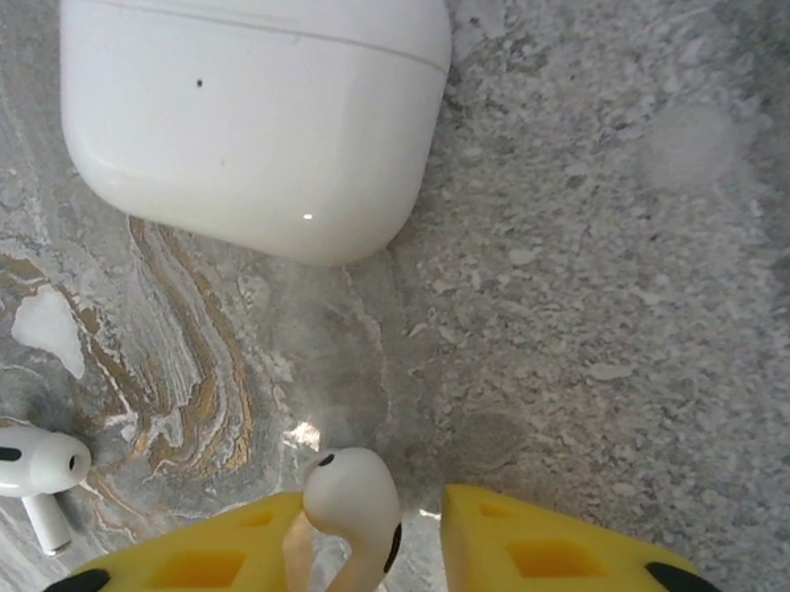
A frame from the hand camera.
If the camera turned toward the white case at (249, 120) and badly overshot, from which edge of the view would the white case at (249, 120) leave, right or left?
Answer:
Right.
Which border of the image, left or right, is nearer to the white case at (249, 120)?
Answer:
Left.
